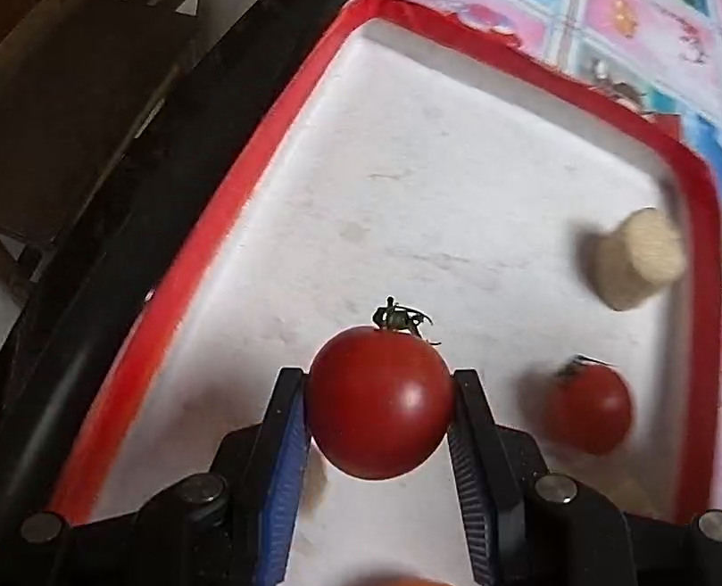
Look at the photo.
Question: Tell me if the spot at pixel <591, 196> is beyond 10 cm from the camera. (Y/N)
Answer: Y

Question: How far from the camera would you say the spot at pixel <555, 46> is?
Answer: ~28.8 cm

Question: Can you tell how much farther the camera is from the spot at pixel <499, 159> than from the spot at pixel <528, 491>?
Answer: ~15.8 cm

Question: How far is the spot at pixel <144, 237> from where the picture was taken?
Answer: ~19.6 cm

